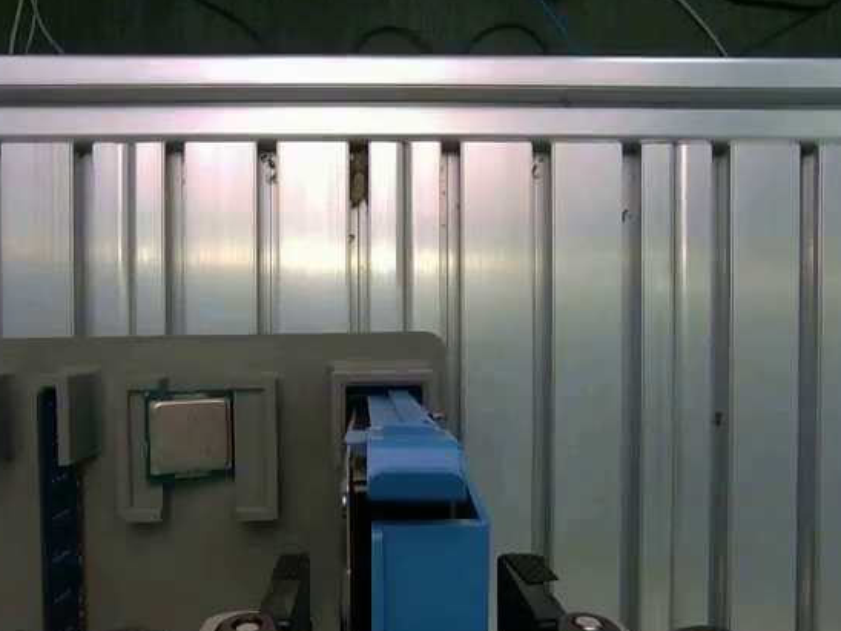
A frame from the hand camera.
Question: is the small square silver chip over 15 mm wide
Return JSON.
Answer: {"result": true}

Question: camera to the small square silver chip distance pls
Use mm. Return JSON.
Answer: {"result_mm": 247}

